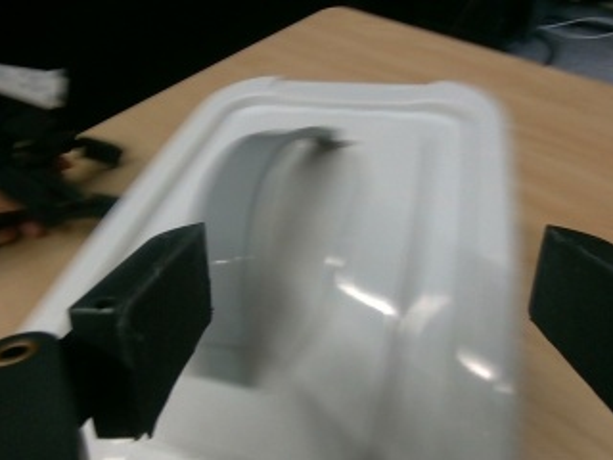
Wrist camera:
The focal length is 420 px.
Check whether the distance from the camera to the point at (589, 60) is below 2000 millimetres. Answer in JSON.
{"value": true}
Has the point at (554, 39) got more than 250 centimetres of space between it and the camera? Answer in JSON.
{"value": false}
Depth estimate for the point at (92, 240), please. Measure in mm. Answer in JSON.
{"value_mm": 340}
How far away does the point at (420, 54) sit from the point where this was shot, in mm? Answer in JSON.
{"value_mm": 508}
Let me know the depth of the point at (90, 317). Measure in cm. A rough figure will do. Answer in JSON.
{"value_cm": 6}
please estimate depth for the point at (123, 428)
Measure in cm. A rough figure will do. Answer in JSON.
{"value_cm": 7}
